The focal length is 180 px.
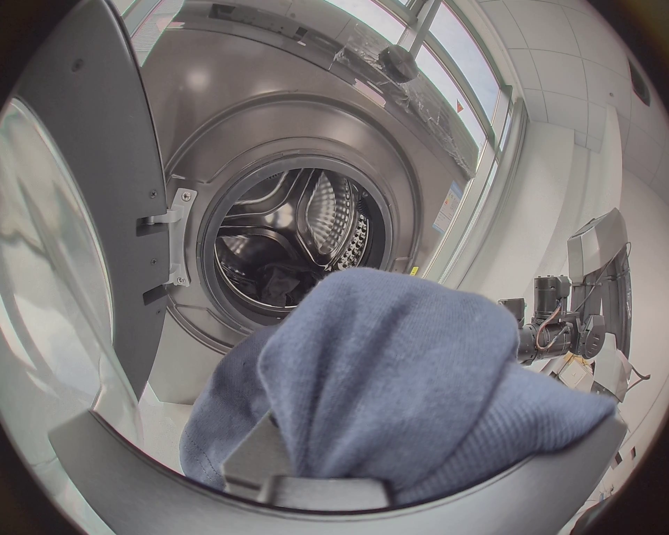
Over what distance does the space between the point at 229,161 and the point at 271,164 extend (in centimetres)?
4.9

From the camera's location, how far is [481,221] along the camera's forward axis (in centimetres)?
162.1

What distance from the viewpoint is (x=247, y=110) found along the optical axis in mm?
145

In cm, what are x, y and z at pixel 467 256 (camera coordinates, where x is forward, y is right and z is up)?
(172.5, 147.6, 10.4)

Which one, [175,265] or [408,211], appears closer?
[175,265]

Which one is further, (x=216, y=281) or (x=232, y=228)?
(x=232, y=228)

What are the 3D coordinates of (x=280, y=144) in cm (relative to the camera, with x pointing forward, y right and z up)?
(18.1, -6.3, 14.2)

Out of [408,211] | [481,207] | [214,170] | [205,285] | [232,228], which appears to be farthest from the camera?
[481,207]

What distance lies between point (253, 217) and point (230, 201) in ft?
0.976

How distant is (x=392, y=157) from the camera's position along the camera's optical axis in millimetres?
242

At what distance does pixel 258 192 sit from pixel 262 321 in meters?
0.327

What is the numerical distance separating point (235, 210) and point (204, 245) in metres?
0.291

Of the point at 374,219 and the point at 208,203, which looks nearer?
the point at 208,203

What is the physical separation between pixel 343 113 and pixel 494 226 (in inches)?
94.40

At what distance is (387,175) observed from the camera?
25.7 cm

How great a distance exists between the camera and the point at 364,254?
0.386 m

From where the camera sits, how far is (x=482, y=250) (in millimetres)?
1776

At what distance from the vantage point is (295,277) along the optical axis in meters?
0.410

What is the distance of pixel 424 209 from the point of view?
314 mm

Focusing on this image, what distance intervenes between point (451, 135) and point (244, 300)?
1.621 ft

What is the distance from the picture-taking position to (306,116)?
17.4 centimetres

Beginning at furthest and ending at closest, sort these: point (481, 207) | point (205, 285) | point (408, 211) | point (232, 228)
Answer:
point (481, 207) → point (232, 228) → point (408, 211) → point (205, 285)

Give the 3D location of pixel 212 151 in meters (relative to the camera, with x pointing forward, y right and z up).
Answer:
(0.153, -0.134, 0.126)
